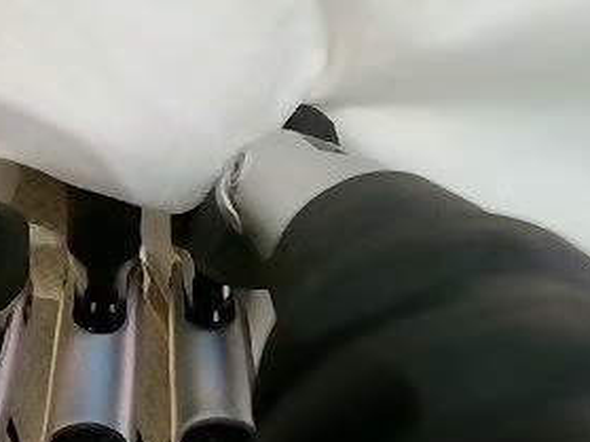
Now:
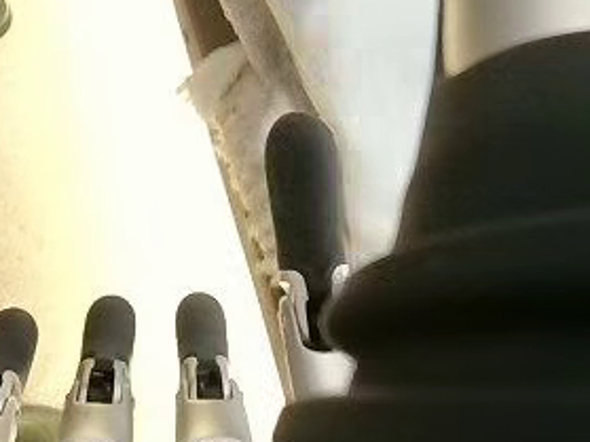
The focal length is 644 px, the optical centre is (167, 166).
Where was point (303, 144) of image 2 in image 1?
moved
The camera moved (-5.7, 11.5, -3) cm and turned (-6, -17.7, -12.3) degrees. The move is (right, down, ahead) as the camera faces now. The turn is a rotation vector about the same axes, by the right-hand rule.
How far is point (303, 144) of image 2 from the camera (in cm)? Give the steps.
In image 1: it moved, so can't triangulate
Depth by eye ~ 11.0 cm
